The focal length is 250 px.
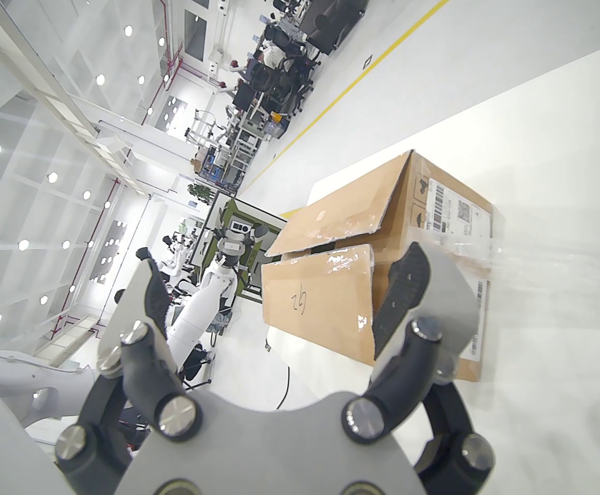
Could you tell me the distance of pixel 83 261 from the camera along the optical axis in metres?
5.444

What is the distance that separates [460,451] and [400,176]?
0.269m

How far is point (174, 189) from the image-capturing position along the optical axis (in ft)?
18.968

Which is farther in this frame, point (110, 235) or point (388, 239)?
point (110, 235)

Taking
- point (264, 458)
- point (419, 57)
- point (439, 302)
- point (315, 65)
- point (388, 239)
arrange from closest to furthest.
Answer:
point (264, 458), point (439, 302), point (388, 239), point (419, 57), point (315, 65)

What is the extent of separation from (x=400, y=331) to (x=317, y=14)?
14.781 ft

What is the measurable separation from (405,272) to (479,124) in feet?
1.511

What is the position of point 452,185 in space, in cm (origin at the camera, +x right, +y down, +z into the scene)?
(18.6, -7.7, 30.9)

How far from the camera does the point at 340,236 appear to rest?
31.3 centimetres

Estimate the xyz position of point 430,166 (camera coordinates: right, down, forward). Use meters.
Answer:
(0.151, -0.095, 0.294)

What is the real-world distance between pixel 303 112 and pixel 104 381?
15.203 feet

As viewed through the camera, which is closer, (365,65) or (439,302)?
(439,302)

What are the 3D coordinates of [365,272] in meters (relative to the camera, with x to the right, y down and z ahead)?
(0.067, 0.027, 0.267)

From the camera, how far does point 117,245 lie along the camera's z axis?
5.695 m

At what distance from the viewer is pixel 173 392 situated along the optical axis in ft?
0.195

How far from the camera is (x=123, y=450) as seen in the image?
2.38 inches

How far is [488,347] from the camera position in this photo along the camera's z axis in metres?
0.300

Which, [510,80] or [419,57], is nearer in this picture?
[510,80]

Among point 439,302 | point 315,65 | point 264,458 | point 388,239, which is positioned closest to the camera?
point 264,458

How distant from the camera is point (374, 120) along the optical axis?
2.051 m

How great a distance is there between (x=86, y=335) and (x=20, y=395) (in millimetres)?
6672

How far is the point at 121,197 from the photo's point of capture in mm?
5751

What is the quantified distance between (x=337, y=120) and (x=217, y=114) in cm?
439.6
